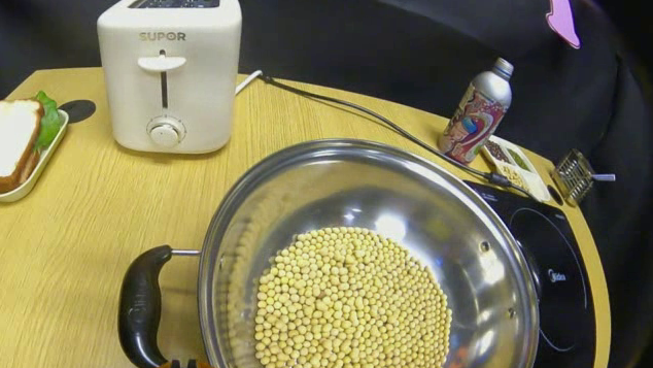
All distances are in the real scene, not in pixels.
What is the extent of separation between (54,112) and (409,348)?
42.1cm

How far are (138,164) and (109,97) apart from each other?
3.09 inches

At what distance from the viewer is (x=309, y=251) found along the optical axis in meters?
0.260

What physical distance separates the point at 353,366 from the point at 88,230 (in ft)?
0.774

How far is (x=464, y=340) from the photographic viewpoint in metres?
0.245

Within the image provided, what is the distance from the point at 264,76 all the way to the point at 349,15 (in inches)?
8.79

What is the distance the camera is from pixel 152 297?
0.137 meters

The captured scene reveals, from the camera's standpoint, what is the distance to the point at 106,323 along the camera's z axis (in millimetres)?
160

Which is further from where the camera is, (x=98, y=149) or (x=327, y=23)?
(x=327, y=23)

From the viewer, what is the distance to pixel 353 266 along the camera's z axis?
0.264 metres

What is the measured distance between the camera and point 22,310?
135mm

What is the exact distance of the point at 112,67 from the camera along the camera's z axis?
21.1 cm

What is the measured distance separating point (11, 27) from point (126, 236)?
1.684 feet

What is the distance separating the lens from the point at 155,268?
15.2 centimetres

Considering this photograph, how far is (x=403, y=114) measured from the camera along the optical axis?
0.516m

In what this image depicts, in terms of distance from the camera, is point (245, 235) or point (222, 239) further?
point (245, 235)

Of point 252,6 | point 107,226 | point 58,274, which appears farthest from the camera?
point 252,6

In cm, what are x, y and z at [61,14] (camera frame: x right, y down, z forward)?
(-37.9, -34.9, 34.8)

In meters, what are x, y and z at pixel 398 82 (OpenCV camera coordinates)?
(0.162, -0.231, 0.645)

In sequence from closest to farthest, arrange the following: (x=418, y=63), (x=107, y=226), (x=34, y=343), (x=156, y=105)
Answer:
(x=34, y=343)
(x=107, y=226)
(x=156, y=105)
(x=418, y=63)

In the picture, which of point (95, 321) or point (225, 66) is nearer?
point (95, 321)

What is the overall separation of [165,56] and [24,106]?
0.182m

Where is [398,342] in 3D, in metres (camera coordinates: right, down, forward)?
(0.067, 0.132, 0.229)
